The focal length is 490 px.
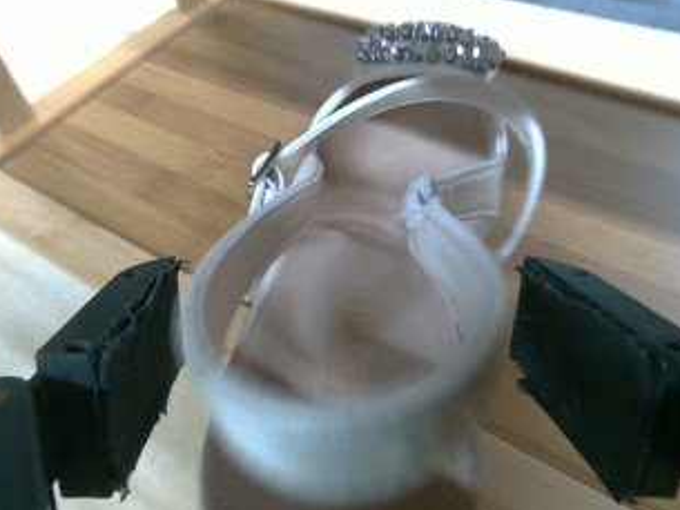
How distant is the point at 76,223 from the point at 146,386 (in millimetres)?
142

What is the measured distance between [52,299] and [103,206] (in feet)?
0.149

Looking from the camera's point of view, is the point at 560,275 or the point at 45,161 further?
the point at 45,161

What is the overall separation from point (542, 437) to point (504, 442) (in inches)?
0.46

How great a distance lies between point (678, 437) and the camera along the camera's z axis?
7.0 cm

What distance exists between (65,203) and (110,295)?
0.150m

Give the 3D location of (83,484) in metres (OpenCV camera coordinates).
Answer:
(-0.036, 0.033, 0.066)

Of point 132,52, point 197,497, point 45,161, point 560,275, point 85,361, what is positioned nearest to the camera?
point 85,361

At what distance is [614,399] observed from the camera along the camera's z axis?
0.075m

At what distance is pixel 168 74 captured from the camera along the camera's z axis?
10.22 inches

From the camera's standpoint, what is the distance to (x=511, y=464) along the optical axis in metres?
0.143

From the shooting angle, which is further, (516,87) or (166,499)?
(516,87)

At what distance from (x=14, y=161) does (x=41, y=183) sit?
2.4 centimetres

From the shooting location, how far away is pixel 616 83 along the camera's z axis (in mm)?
253

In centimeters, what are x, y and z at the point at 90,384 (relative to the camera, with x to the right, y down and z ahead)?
(-3.3, 1.7, 6.2)

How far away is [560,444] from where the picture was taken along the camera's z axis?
147mm

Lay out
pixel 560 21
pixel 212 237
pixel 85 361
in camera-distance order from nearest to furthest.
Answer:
1. pixel 85 361
2. pixel 212 237
3. pixel 560 21

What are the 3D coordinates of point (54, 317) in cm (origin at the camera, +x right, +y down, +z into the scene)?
(-10.8, 2.4, 17.5)

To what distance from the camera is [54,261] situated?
7.50 inches

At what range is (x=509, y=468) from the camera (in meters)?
0.142

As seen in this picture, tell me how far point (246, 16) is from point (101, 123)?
120 millimetres

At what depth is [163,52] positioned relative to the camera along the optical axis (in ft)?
0.897

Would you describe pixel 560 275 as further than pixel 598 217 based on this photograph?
No
